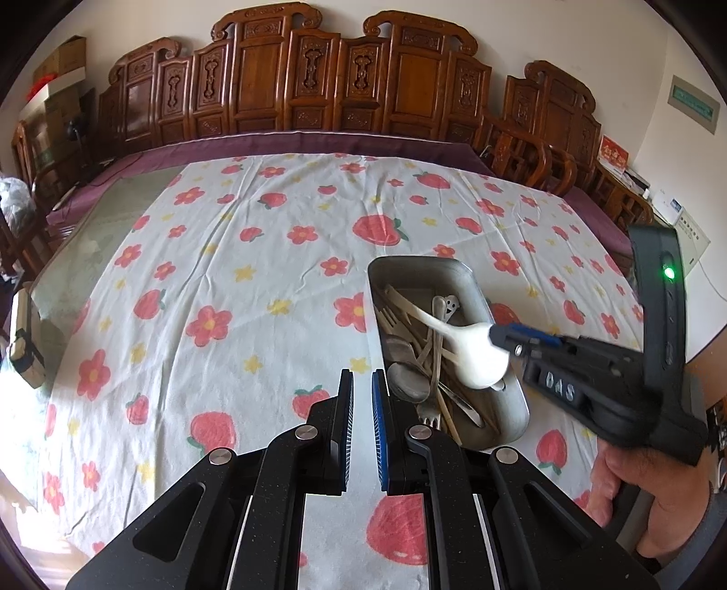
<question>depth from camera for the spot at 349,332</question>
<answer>Around 29.7 centimeters.</answer>
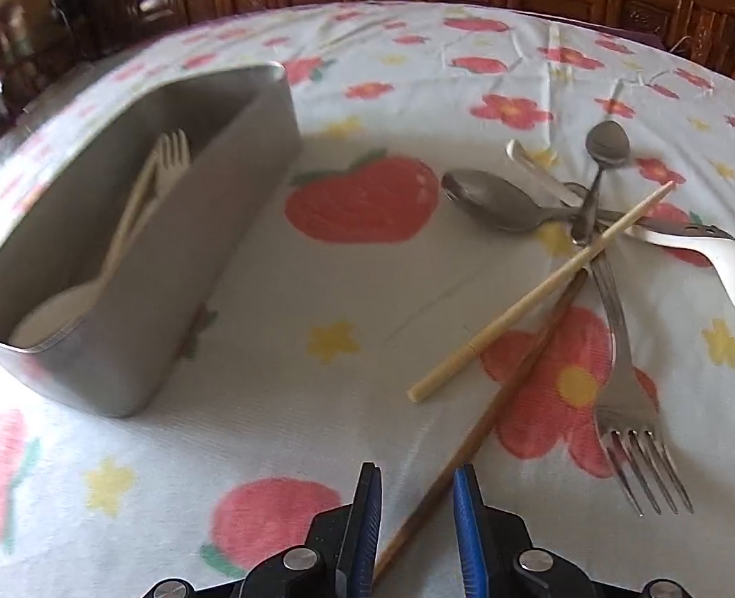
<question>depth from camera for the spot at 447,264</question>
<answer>Around 18.2 centimeters.</answer>
